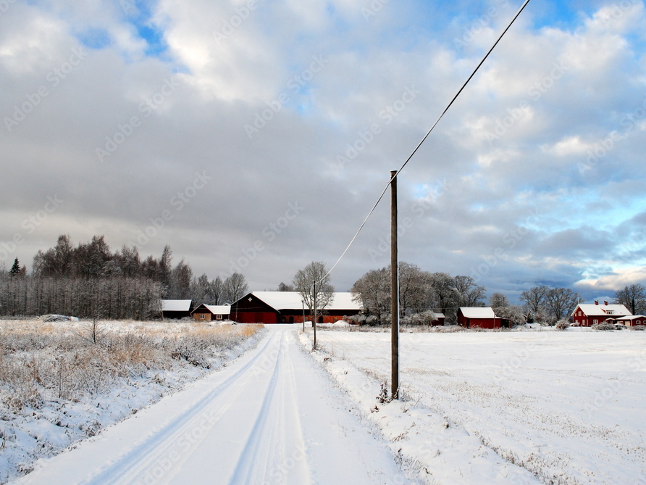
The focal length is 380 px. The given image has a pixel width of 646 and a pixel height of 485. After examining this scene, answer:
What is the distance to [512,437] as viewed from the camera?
336 inches

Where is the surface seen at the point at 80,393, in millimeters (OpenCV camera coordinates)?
(-5558, 3465, 8781)

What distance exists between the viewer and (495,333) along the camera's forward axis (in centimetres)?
6390

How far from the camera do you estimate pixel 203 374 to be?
1519cm

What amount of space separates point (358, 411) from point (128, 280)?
2931 inches

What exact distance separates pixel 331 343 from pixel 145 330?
1683cm

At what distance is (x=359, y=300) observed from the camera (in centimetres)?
7752

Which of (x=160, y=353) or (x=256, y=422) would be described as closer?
(x=256, y=422)

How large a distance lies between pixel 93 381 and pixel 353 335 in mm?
47770

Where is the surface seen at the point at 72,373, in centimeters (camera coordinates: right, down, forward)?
(-616, 324, 943)

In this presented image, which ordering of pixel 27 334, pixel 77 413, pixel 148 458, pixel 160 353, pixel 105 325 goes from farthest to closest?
pixel 105 325 → pixel 27 334 → pixel 160 353 → pixel 77 413 → pixel 148 458

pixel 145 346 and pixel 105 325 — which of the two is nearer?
pixel 145 346

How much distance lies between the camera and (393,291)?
444 inches

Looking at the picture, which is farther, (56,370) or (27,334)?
(27,334)

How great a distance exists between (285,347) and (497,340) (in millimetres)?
30256

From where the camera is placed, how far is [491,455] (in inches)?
247

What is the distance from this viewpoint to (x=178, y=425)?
758cm

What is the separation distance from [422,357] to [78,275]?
260 feet

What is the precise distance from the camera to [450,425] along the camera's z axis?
25.3 ft

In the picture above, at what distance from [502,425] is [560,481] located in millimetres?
3811

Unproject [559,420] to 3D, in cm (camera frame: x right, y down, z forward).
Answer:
(652, 491, 1034)

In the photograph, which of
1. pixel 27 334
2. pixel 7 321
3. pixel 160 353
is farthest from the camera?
pixel 7 321

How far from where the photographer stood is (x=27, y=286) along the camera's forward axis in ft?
211
